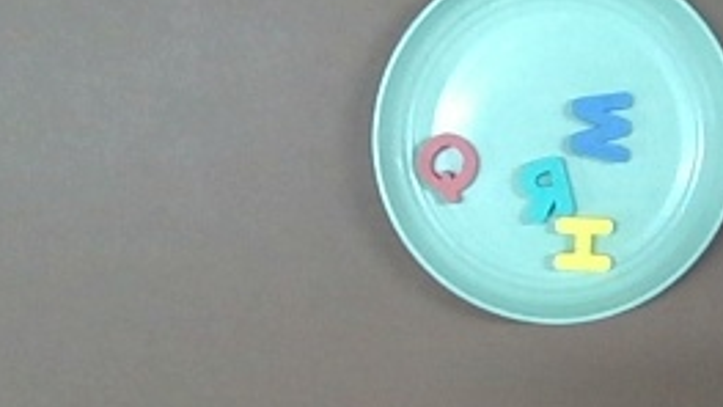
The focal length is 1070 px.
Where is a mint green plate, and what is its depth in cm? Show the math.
Position in the image: (476, 130)
Opposite edges: (395, 219), (722, 55)
Apparent size = √((722 − 395)² + (219 − 55)²) = 366 px
Physical size ≈ 19.7 cm
Depth = focal length × physical size ÷ apparent size = 1070 × 19.7 ÷ 366 = 57.6 cm
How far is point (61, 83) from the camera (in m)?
0.602
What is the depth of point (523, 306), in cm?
59.2
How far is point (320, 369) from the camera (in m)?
0.617
